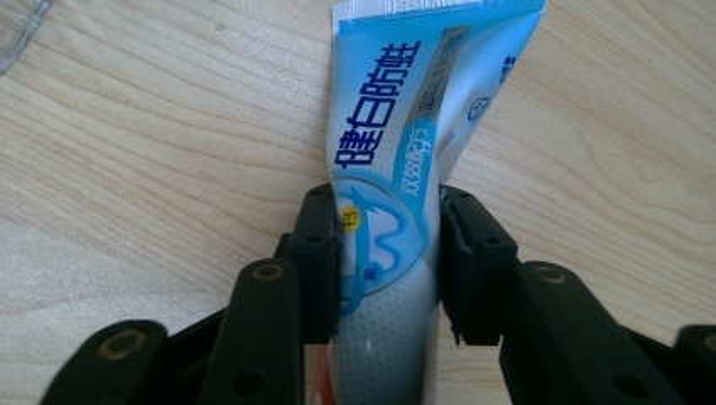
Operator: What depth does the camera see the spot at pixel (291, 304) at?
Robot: The depth is 6.0 cm.
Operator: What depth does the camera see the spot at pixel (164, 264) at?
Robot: The depth is 10.1 cm.
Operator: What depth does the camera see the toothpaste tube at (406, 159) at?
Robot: The depth is 7.9 cm.
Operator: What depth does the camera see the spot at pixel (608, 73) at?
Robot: The depth is 13.5 cm.
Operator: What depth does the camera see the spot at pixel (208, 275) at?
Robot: The depth is 10.4 cm.
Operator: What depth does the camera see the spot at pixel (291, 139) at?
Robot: The depth is 10.9 cm.
